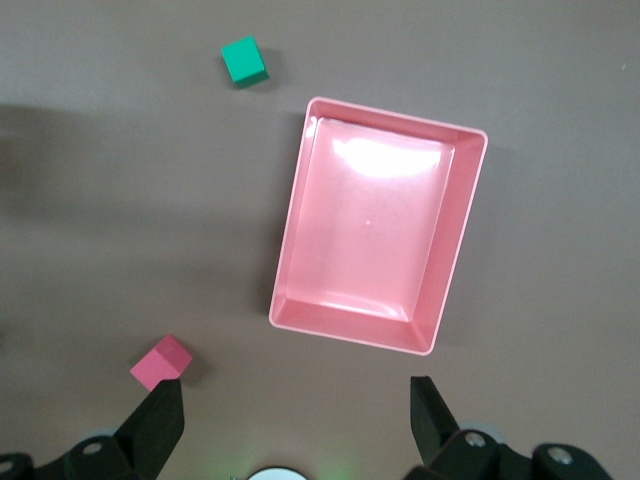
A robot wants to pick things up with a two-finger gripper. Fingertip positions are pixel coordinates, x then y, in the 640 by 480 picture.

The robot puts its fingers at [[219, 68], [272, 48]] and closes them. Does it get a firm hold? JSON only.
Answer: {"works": true}

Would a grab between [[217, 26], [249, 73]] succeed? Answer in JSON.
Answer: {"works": false, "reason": "finger_hits_object"}

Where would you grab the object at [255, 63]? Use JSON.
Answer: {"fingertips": [[226, 74], [270, 55]]}

